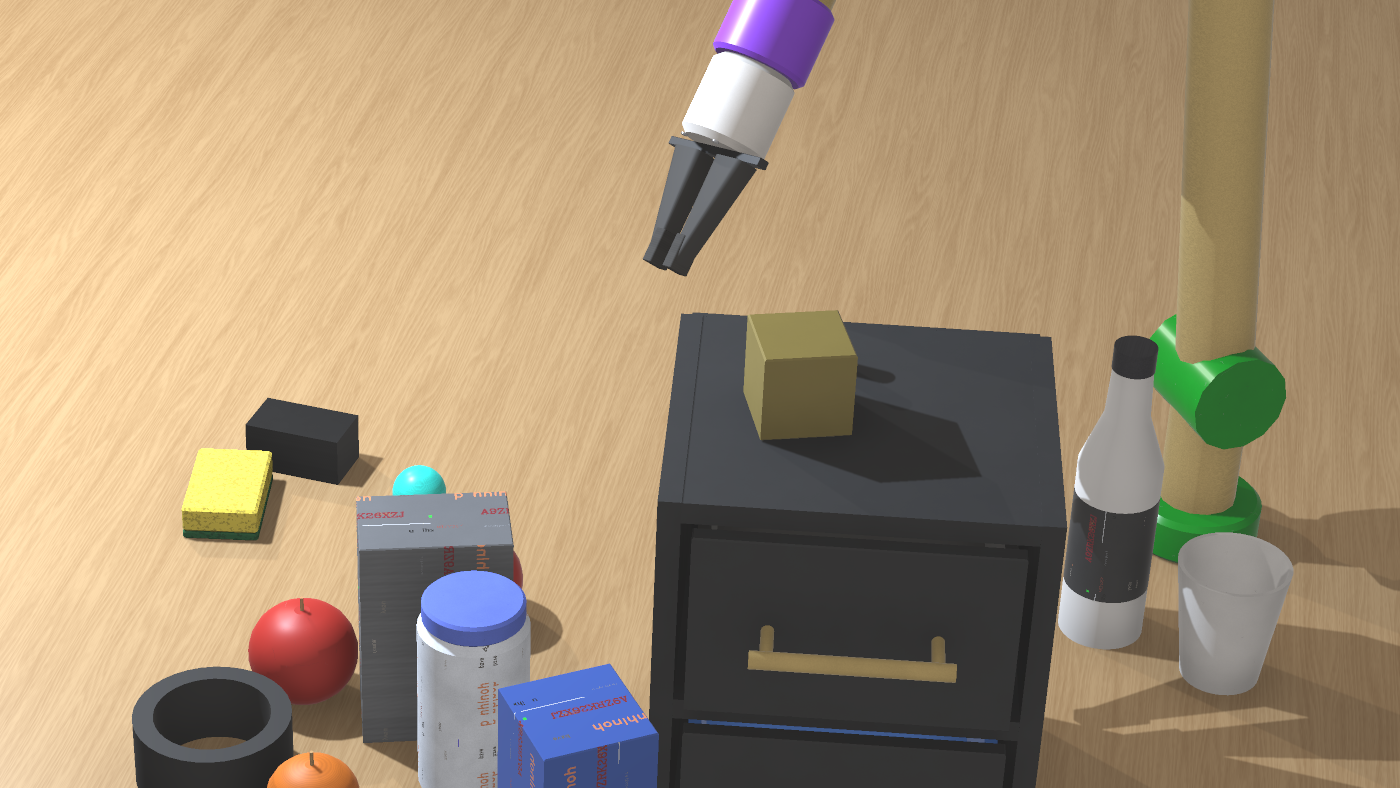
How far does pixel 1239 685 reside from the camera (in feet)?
6.983

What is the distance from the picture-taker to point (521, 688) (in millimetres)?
1785

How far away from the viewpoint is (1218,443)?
2216 millimetres

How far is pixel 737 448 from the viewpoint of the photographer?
5.988ft

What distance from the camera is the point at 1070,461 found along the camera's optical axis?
2387 mm

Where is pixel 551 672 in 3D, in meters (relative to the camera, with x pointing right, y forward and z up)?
(-0.103, 2.123, -0.193)

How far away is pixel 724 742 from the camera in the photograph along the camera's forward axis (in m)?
1.844

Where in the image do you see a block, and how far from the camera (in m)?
(800,375), 1.814 m

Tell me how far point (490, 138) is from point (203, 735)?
921mm

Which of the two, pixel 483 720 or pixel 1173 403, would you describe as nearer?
pixel 483 720

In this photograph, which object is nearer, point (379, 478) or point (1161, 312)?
point (379, 478)

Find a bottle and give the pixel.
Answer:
(1115, 509)

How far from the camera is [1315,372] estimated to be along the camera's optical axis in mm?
2520

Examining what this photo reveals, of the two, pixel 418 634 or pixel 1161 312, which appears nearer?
pixel 418 634

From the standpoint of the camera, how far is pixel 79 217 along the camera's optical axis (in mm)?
2664

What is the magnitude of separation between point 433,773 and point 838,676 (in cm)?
31.3

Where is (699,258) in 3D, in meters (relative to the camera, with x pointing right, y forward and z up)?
(0.000, 2.645, 0.117)

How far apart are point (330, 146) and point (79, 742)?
0.894 m

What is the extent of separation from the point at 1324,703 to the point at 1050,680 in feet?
0.623
